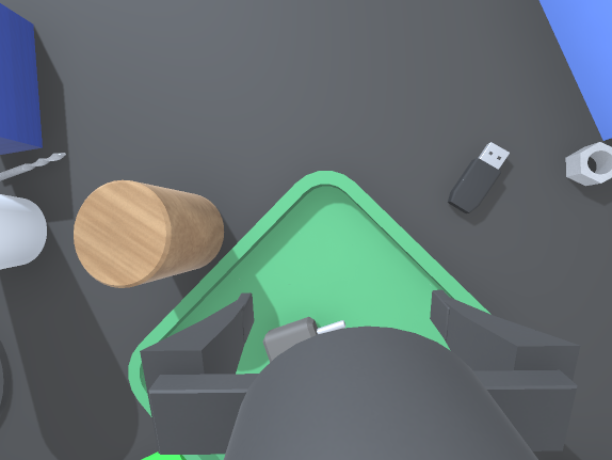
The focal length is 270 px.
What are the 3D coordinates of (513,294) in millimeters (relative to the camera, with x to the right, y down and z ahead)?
(121, 37, 154)

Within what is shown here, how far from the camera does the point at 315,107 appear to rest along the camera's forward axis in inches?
6.74

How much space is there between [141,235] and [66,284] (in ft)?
0.41

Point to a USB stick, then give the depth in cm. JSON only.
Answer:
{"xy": [478, 178], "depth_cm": 14.9}

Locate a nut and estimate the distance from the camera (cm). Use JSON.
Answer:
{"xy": [602, 161], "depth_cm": 14.1}

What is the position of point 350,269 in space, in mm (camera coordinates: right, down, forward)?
(28, 24, 166)

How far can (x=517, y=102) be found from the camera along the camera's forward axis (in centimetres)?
15.1

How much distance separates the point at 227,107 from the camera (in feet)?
0.59

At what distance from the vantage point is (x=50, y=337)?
20.5 cm

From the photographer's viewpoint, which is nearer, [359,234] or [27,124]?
[359,234]

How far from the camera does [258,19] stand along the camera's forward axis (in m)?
0.18

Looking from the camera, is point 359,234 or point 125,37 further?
point 125,37

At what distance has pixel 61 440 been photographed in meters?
0.20

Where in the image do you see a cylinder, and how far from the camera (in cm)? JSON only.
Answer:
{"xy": [145, 233], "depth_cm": 12.9}

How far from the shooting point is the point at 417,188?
0.530ft

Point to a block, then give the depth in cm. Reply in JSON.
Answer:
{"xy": [606, 37], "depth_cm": 12.4}

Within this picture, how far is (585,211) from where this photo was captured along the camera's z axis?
14.6 cm

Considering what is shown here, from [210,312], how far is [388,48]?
0.666 feet

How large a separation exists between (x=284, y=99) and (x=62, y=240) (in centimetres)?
18.8

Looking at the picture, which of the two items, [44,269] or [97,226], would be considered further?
[44,269]

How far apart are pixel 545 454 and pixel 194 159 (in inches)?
10.89
